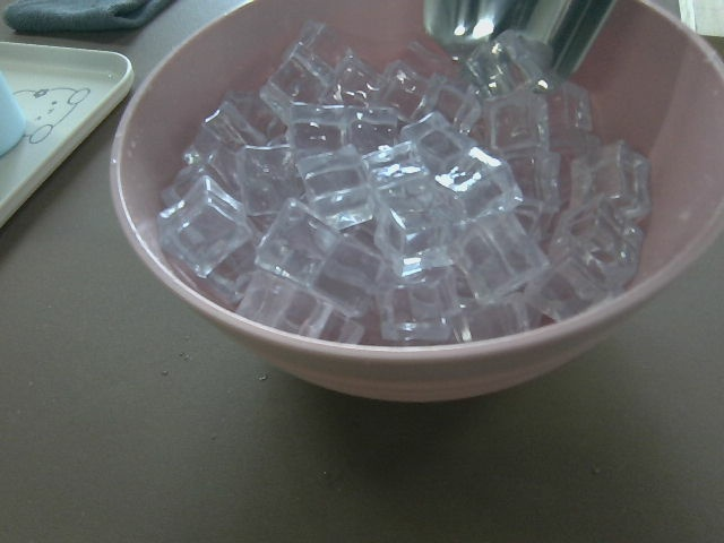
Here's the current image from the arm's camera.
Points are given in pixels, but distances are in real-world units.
line length the spot at pixel 447,500 to the spot at pixel 83,92	35.1 centimetres
the spot at pixel 213,66 depth from viewpoint	21.1 centimetres
camera range to the spot at pixel 447,500	18.6 centimetres
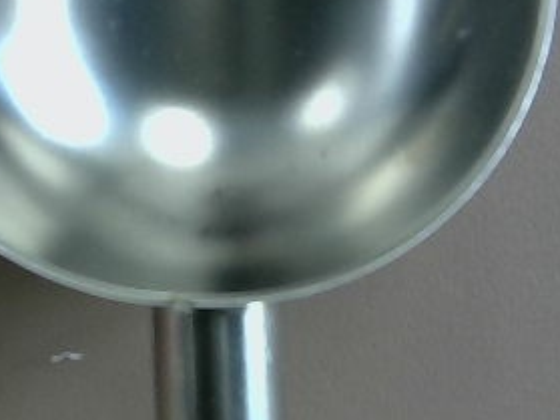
line length the spot at pixel 440,133 to the spot at pixel 269,288	3.4 centimetres
the spot at pixel 318,376 depth from viewpoint	18.3 centimetres
camera range to the spot at pixel 440,133	13.8 centimetres
